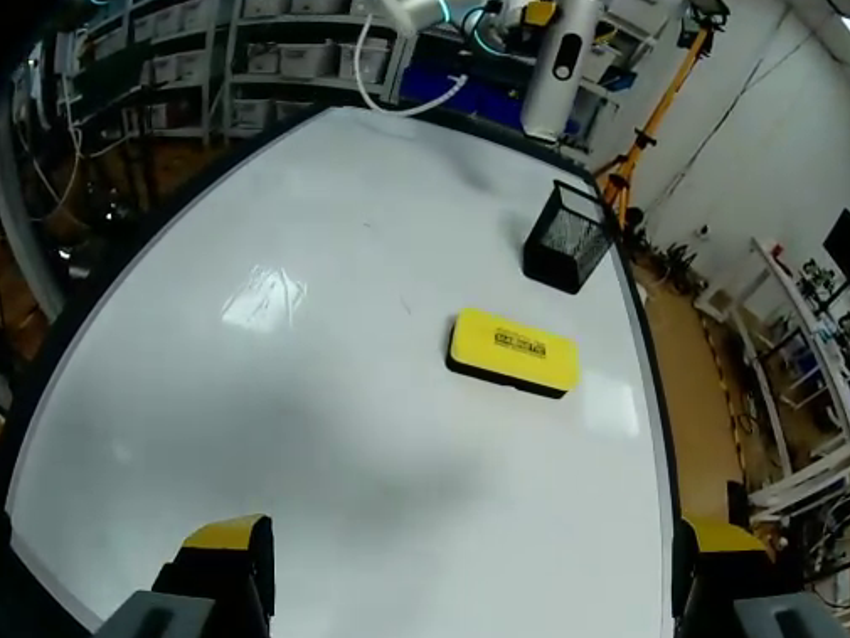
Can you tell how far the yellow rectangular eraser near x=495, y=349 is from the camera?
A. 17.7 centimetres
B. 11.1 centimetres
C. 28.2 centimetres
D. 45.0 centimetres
C.
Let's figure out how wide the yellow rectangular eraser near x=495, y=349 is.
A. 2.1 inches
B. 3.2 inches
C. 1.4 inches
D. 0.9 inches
A.
